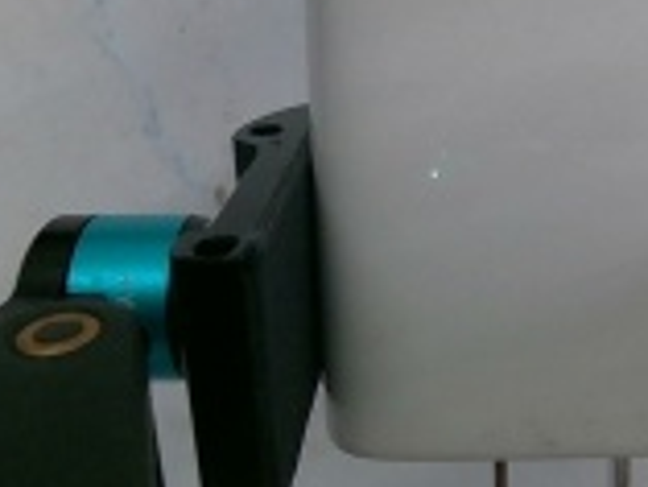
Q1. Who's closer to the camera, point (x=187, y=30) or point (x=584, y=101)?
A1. point (x=584, y=101)

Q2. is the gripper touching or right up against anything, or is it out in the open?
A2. it's right up against the side of a smooth, pale object.

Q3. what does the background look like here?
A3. a pale surface with faint bluish streaks

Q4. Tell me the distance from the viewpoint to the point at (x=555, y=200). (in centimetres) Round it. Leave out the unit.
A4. 8

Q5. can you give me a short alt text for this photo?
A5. black and teal gripper beside a pale rounded object

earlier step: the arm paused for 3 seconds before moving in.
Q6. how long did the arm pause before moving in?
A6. it paused for 3 seconds.

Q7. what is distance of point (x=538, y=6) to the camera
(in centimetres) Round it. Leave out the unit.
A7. 8

